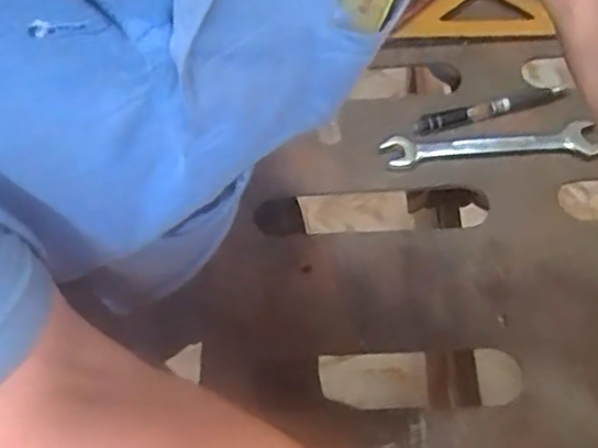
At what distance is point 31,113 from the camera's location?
0.239m

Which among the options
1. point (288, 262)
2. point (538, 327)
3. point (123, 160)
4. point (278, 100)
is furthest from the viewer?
point (288, 262)

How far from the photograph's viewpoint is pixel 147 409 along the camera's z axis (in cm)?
28.7

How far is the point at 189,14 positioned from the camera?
238 mm

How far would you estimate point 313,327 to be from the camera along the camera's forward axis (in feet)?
1.761

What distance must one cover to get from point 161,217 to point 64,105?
95 millimetres

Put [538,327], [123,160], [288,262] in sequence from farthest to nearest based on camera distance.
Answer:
[288,262]
[538,327]
[123,160]

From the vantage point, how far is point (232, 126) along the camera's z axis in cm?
31.4

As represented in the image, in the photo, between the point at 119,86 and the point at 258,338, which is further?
the point at 258,338

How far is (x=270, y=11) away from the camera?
0.931 ft

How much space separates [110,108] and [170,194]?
0.222ft

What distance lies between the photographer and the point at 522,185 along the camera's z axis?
579 millimetres

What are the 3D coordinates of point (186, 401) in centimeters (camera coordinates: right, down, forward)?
(-4.9, 7.7, 30.5)

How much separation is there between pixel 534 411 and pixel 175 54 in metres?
0.359

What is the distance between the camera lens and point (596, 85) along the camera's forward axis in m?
0.373

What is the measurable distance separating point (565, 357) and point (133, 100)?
1.214 ft

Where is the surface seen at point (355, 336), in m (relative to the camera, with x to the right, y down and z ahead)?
(0.043, 0.085, 0.531)

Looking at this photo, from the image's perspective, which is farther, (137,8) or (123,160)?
(123,160)

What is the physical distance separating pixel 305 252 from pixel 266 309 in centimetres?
5.5

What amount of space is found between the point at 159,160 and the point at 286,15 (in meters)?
0.079

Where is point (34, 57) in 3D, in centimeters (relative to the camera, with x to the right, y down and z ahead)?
(-8.4, -5.3, 22.5)

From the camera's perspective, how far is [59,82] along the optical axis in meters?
0.237

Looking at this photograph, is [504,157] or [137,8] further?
[504,157]
